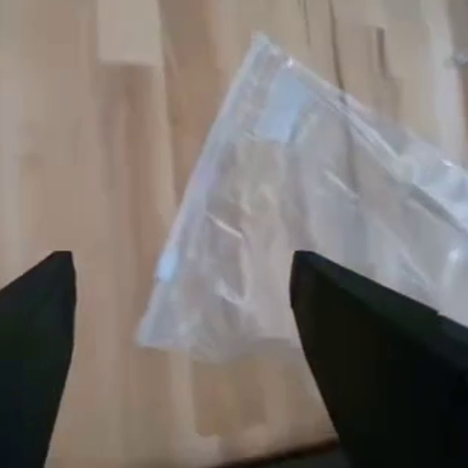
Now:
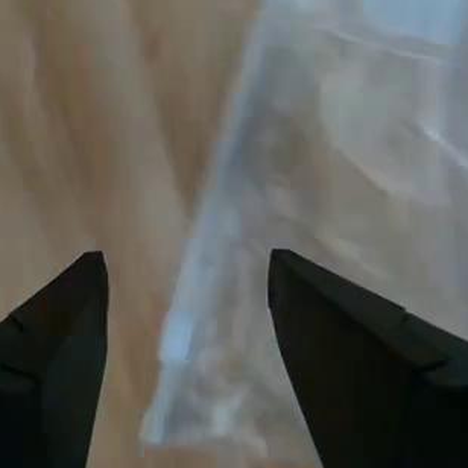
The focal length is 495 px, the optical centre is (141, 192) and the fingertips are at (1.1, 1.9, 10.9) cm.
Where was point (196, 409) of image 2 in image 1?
[174, 317]
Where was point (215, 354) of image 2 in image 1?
[188, 277]
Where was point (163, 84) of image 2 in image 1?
[177, 134]
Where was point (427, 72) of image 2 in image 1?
[277, 151]
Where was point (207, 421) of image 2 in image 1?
[177, 331]
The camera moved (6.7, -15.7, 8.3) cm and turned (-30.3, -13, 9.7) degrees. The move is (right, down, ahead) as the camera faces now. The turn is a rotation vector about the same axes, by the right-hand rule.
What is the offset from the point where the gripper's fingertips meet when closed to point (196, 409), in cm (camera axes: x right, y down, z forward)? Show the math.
Match in image 1: (174, 317)
Lens distortion: small
Without the rotation = (174, 317) rotated by (30.3, 13, -9.7) degrees = (293, 30)
Parallax in y = 30 − 409 = -379 px
Pixels from centre = 30 − 192 = -162 px
Depth = (focal length × move down − pixels from centre × move ahead) ÷ parallax = (495 × (-15.7) − (-162) × 8.3) ÷ (-379) = (-7771.5 − (-1344.6)) ÷ (-379) = -6426.9 ÷ (-379) = 17.0 cm
Right of the camera = (x − centre x) × depth ÷ focal length = (196 − 141) × 17.0 ÷ 495 = 1.9 cm
Down from the camera = (y − centre y) × depth ÷ focal length = (409 − 192) × 17.0 ÷ 495 = 7.5 cm
Offset = (right, down, depth) − fingertips = (1.9, 7.5, 17.0) − (1.1, 1.9, 10.9) = (0.8, 5.6, 6.1) cm
Would closing now pinch that exact spot? no
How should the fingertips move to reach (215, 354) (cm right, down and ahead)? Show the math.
Match in image 1: (188, 277)
Lens distortion: small
Without the rotation = (188, 277) rotated by (30.3, 13, -9.7) degrees = (306, -18)
Parallax in y = -18 − 354 = -372 px
Pixels from centre = -18 − 192 = -210 px
Depth = (focal length × move down − pixels from centre × move ahead) ÷ parallax = (495 × (-15.7) − (-210) × 8.3) ÷ (-372) = (-7771.5 − (-1743)) ÷ (-372) = -6028.5 ÷ (-372) = 16.2 cm
Right of the camera = (x − centre x) × depth ÷ focal length = (215 − 141) × 16.2 ÷ 495 = 2.4 cm
Down from the camera = (y − centre y) × depth ÷ focal length = (354 − 192) × 16.2 ÷ 495 = 5.3 cm
Offset = (right, down, depth) − fingertips = (2.4, 5.3, 16.2) − (1.1, 1.9, 10.9) = (1.3, 3.4, 5.3) cm
Would closing now pinch that exact spot? no
